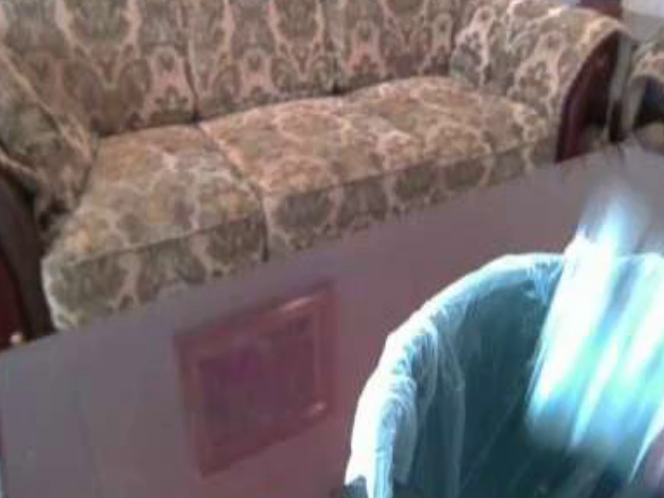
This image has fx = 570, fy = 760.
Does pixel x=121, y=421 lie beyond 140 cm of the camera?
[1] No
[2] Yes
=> [1]
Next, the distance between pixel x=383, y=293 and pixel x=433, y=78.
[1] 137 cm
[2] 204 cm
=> [1]
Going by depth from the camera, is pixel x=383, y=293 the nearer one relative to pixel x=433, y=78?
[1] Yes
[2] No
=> [1]
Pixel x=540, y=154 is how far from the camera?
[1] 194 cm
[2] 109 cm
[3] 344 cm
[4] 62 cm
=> [1]
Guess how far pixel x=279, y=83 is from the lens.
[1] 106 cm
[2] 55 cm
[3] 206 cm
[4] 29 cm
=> [3]
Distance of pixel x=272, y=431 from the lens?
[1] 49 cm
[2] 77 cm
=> [2]
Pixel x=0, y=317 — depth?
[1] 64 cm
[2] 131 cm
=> [2]
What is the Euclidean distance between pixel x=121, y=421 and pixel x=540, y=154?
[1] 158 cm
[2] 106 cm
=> [1]
